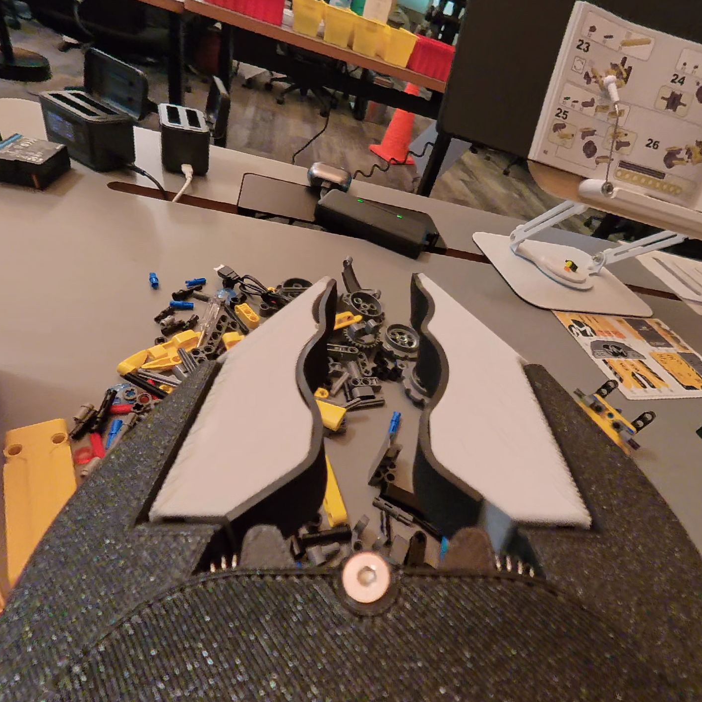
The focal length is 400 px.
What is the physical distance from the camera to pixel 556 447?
0.074 m

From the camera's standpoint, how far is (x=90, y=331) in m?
0.264

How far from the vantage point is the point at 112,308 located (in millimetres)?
282

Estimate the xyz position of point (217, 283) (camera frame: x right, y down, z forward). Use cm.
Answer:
(-10.8, -5.8, 33.0)

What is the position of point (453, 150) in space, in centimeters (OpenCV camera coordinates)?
(55.5, -108.5, 202.7)

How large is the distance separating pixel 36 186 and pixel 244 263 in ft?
0.611

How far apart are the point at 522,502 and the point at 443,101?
0.348 m

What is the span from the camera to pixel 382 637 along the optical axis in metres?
0.049

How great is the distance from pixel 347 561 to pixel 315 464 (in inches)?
0.68

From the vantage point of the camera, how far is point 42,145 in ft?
1.184

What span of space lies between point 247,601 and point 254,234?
383mm

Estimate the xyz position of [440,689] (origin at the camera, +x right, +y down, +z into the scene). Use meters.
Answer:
(0.010, 0.036, 0.045)

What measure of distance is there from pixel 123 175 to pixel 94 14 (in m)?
1.321

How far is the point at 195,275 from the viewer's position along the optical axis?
32.9 centimetres

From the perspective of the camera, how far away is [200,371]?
3.75 inches

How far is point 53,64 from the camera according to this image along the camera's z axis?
100.14 inches

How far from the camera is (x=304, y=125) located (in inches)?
122.29

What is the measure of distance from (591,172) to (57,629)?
44.3 centimetres
